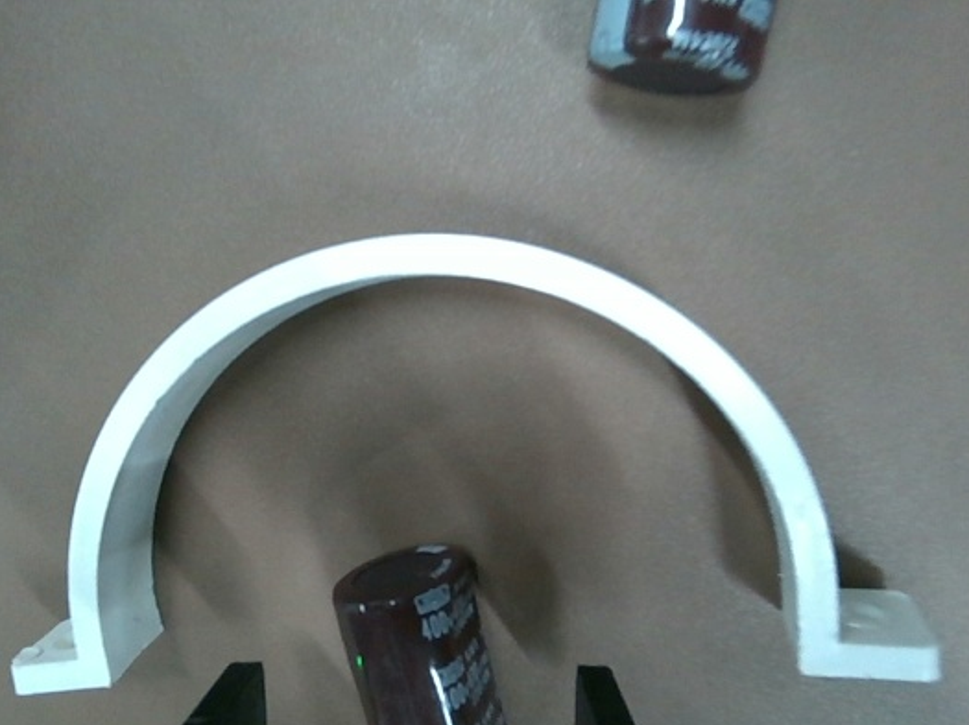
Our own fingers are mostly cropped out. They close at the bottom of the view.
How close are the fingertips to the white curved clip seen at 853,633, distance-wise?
4in
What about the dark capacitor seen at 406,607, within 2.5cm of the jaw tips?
no
